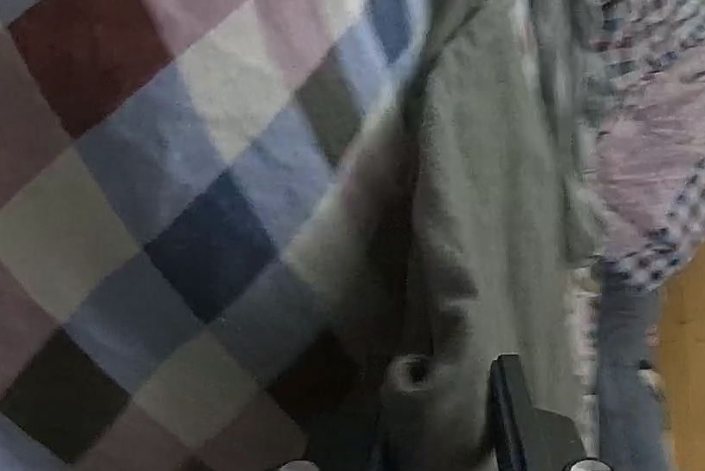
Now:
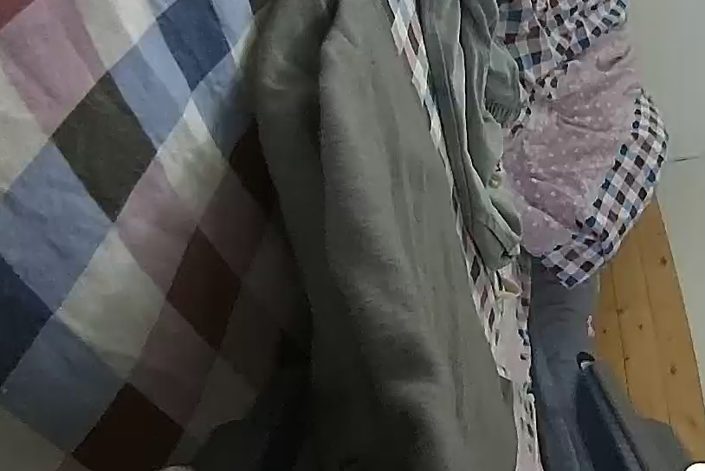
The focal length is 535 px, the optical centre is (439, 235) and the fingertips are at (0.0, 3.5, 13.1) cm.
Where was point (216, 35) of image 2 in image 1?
[406, 23]
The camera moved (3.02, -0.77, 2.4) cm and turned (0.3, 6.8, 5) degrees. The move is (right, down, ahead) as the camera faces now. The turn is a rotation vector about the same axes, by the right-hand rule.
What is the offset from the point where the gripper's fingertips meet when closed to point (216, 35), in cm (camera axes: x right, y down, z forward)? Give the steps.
Match in image 1: (406, 23)
Lens distortion: too large to triangulate
Depth by eye ≈ 14.2 cm
Right of the camera ≈ -6.6 cm
Down from the camera ≈ -6.0 cm
Offset = (right, down, depth) - fingertips = (-6.6, -6.0, 14.2) - (0.0, 3.5, 13.1) = (-6.6, -9.5, 1.1) cm
Between the fingers? no
